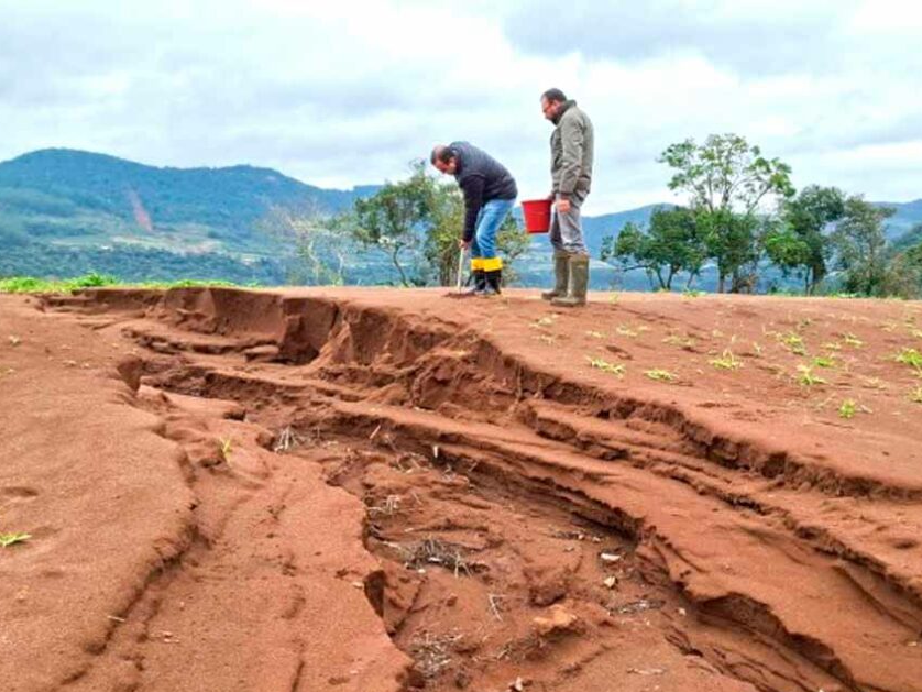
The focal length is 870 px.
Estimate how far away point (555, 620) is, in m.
3.682
